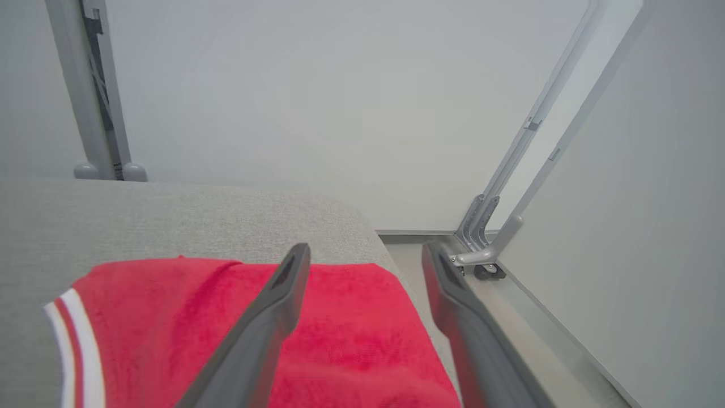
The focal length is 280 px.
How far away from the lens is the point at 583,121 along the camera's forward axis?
0.628 metres

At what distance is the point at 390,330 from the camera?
169 mm

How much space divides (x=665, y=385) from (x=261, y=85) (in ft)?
2.889

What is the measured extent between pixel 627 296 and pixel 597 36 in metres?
0.620

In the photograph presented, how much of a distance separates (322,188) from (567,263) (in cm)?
60.3

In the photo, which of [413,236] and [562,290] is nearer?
[562,290]

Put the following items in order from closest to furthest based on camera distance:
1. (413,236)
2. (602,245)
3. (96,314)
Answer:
(96,314) → (602,245) → (413,236)

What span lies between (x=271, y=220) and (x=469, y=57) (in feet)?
1.969

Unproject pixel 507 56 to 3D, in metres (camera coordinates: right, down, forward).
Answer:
(0.346, -0.405, 0.649)

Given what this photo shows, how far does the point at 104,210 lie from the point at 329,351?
0.257m

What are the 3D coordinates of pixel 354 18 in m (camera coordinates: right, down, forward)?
(-0.014, -0.391, 0.515)

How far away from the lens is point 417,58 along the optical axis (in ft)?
1.942

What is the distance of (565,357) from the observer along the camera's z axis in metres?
0.614

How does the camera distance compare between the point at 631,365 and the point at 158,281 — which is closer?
the point at 158,281

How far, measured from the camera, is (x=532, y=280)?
70.4 centimetres

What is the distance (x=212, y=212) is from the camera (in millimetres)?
293

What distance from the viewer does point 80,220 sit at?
0.765ft

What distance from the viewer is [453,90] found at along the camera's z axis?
2.167ft

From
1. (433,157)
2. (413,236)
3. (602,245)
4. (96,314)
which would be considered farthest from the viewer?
(413,236)

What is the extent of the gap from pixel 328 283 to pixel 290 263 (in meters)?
0.098

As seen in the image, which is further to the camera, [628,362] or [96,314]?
[628,362]

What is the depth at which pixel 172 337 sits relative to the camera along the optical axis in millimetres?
128

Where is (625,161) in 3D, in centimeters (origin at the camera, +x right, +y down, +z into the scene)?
(52.2, -13.0, 53.3)
